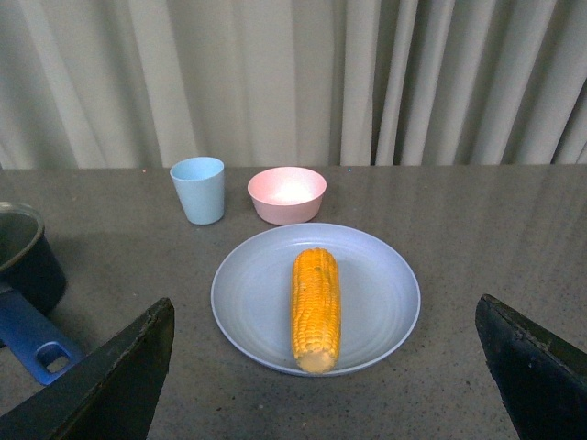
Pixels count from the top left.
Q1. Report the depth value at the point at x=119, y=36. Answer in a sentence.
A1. By my estimate, the point at x=119, y=36 is 61.2 centimeters from the camera.

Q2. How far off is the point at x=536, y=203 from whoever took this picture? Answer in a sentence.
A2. The point at x=536, y=203 appears at a camera distance of 59.5 centimeters.

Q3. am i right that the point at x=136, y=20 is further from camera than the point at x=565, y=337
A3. Yes.

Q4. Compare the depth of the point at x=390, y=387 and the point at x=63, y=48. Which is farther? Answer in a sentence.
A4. Of the point at x=390, y=387 and the point at x=63, y=48, the more remote from the camera is the point at x=63, y=48.

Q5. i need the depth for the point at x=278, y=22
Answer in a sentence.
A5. Seen from the camera, the point at x=278, y=22 lies at a depth of 56.1 centimeters.

